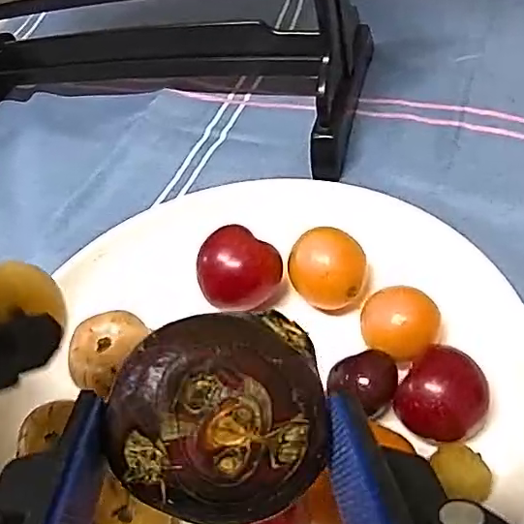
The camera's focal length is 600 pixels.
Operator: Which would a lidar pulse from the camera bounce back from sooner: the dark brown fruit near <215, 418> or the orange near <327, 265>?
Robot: the dark brown fruit
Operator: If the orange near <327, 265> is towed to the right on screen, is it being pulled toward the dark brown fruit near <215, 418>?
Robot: no
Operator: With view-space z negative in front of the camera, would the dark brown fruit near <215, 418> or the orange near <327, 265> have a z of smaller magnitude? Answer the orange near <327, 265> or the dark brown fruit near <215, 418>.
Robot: the dark brown fruit
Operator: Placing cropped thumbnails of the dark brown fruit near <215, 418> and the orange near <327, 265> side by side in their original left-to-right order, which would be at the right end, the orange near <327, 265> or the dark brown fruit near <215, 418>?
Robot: the orange
